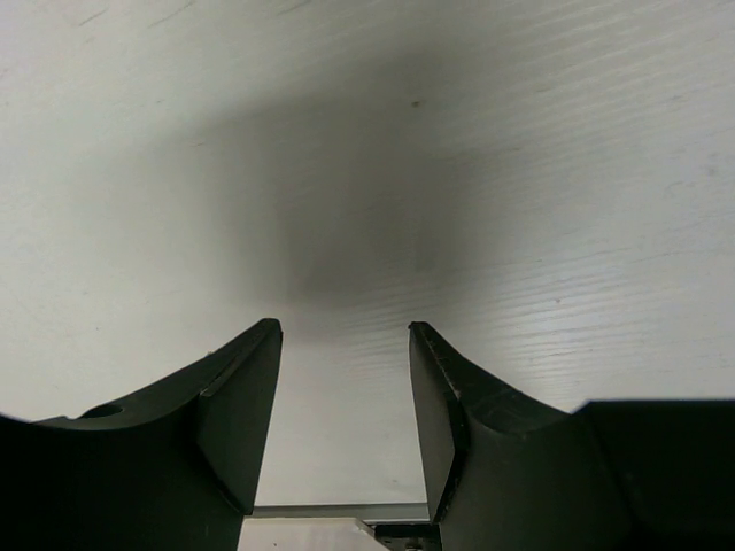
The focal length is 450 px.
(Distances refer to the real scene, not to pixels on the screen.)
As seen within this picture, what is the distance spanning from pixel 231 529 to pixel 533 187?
0.363 feet

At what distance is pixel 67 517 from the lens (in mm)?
50

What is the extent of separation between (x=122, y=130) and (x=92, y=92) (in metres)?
0.011

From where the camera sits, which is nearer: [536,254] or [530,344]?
[536,254]

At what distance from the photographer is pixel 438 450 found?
9.3 centimetres

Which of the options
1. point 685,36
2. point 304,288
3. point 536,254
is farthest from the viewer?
point 304,288

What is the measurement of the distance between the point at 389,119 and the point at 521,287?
0.239ft

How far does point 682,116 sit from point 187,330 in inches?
6.95

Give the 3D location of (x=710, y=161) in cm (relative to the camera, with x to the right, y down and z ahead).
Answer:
(8.5, -2.9, 10.8)

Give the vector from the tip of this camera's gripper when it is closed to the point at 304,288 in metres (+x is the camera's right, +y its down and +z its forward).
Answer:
(-0.014, -0.014, 0.009)

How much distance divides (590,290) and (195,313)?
14.3 centimetres

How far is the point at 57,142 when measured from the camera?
0.122 m

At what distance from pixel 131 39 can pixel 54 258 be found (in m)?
0.095

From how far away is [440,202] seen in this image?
0.410 ft

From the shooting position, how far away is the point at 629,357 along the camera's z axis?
170 mm

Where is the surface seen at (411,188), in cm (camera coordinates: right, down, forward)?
(1.4, -2.5, 12.2)

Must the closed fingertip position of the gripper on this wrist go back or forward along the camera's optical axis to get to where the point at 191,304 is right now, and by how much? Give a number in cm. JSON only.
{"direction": "forward", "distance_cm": 2.2}

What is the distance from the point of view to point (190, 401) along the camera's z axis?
0.081m

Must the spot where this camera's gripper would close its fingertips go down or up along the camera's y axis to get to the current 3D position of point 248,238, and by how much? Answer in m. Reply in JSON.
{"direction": "up", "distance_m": 0.030}

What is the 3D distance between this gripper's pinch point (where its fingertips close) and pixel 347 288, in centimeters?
1.5

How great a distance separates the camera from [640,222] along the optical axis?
0.405 feet

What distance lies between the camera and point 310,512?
0.376 metres

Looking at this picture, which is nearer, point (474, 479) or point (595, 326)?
point (474, 479)

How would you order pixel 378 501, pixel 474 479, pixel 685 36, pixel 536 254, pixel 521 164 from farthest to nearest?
pixel 378 501, pixel 536 254, pixel 521 164, pixel 685 36, pixel 474 479

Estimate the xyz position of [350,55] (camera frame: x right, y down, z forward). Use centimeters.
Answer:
(-0.2, -4.9, 9.8)

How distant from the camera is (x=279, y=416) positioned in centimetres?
23.9

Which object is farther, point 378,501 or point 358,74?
point 378,501
